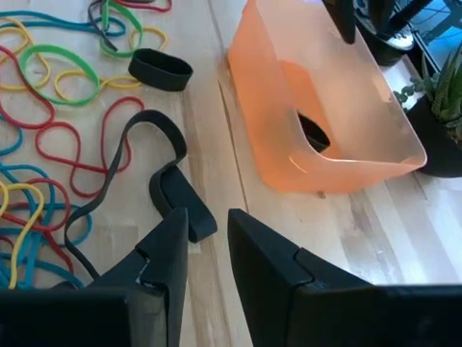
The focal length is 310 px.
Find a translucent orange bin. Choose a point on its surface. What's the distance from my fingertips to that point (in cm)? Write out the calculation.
Where the fingertips would meet: pixel (215, 225), depth: about 10.9 cm
Translucent orange bin: pixel (300, 72), depth: about 36.4 cm
Ahead = object depth - fingertip depth = 36.4 - 10.9 = 25.5 cm
Right of the fingertips: about 12.4 cm
Down from the fingertips: about -13.4 cm
Straight-line distance = sqrt(ahead^2 + right^2 + down^2) = sqrt(25.5^2 + 12.4^2 + (-13.4)^2) = 31.4 cm
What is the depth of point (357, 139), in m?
0.307
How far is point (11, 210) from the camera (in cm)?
18.8
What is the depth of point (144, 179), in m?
0.230
